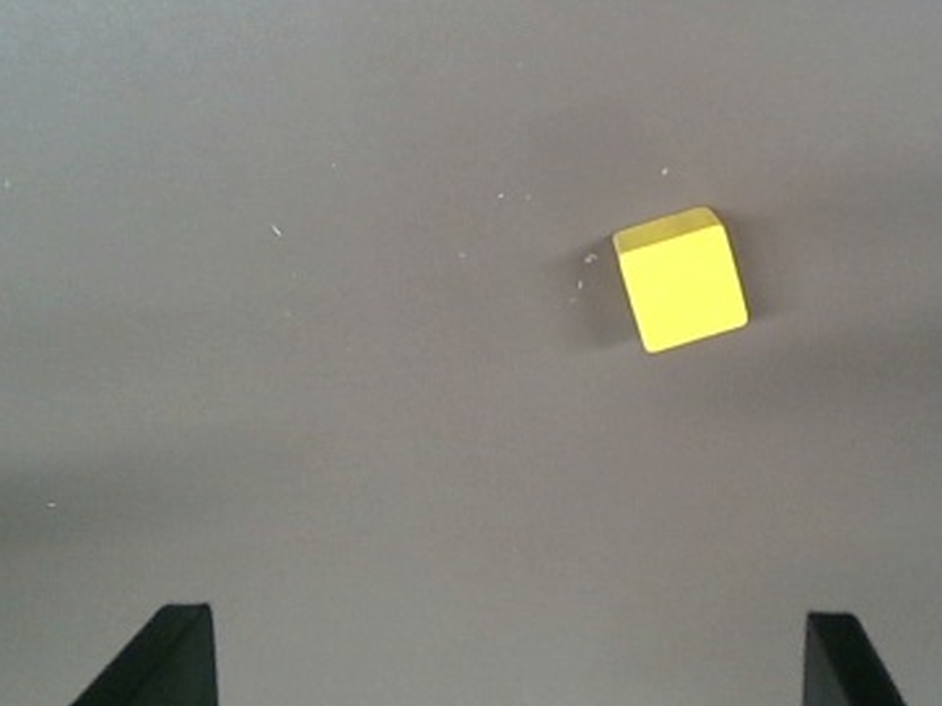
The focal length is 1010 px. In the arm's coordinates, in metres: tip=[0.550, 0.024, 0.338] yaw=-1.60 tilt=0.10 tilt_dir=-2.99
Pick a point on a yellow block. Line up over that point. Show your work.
Yellow block: at (678, 281)
Where the gripper would land: (543, 246)
Gap right in the picture ≈ 0.061 m
Gap up in the picture ≈ -0.008 m
Picture right, in the arm's axes = (cos(yaw), sin(yaw)) = (cos(-1.60), sin(-1.60)) = (-0.029, -1.000)
Picture up, in the arm's axes = (-sin(yaw), cos(yaw)) = (1.000, -0.029)
Move = gap right * picture right + gap up * picture up = 0.061 * (-0.029, -1.000) + (-0.008) * (1.000, -0.029) = (-0.010, -0.061) m
Goal = tip + move = (0.550, 0.024) + (-0.010, -0.061) = (0.540, -0.037) m
Length of the move = sqrt((-0.010)^2 + (-0.061)^2) = 0.062 m
Lined up to begin with (within 0.02 m)? 0.062 >= 0.02, so no
